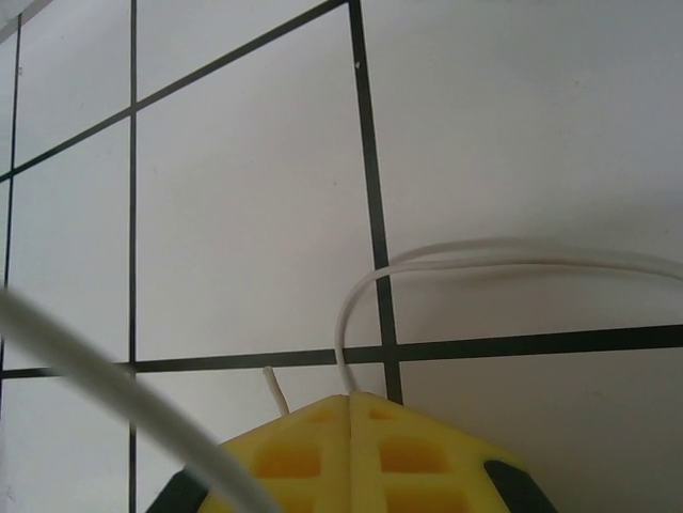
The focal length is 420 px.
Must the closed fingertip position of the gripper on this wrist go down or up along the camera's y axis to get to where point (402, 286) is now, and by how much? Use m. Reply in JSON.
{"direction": "up", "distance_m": 0.028}

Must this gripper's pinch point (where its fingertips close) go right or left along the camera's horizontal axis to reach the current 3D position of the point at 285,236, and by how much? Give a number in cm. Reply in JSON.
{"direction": "left", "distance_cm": 1.8}

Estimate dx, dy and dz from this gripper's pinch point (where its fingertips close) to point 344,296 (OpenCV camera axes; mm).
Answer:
(-1, -25, 17)

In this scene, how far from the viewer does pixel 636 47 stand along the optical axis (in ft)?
0.271

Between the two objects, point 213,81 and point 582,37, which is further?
point 213,81

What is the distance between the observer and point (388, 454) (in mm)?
71

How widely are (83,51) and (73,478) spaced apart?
18.2 centimetres

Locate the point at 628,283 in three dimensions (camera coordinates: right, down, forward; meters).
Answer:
(0.054, 0.004, 0.079)

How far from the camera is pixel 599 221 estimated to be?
0.272ft

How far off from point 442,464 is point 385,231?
0.056 metres

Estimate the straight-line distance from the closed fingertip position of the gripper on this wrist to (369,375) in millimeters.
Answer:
13

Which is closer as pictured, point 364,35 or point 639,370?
point 639,370

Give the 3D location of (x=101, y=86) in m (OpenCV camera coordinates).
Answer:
(-0.103, -0.076, 0.180)

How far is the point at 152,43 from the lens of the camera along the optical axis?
0.542 ft

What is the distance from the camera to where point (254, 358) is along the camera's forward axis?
0.122m

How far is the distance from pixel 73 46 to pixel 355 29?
0.514ft

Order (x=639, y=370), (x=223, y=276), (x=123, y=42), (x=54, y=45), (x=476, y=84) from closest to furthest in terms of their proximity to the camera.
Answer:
(x=639, y=370), (x=476, y=84), (x=223, y=276), (x=123, y=42), (x=54, y=45)

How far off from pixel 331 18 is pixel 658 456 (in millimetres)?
130

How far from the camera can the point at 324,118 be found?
119 mm

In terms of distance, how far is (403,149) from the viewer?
10.6 centimetres

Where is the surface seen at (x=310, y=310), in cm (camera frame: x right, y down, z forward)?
(-0.8, 1.3, 11.5)

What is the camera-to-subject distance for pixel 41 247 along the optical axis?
192 millimetres

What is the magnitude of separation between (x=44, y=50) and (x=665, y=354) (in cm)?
27.7

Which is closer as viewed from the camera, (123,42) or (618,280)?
(618,280)

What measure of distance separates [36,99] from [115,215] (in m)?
0.100

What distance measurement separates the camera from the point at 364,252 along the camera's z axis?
10.8cm

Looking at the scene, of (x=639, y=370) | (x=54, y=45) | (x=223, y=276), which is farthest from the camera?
(x=54, y=45)
